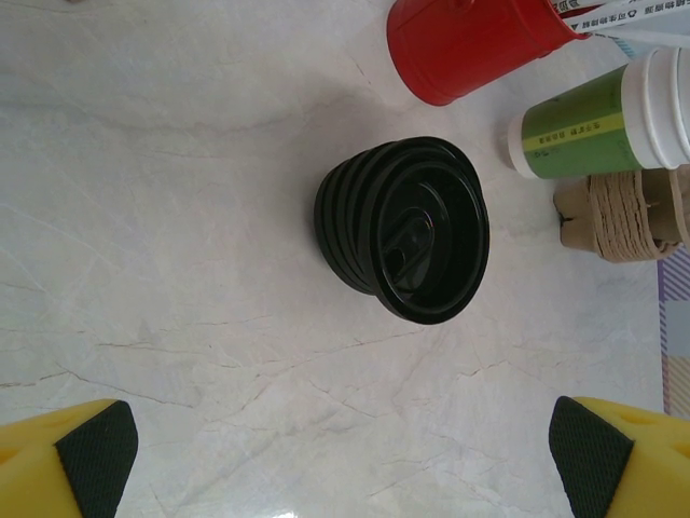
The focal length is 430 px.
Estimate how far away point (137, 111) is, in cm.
21.0
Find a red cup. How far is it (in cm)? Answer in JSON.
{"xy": [451, 45], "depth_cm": 28.9}
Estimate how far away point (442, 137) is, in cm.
35.3
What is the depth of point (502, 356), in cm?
37.8
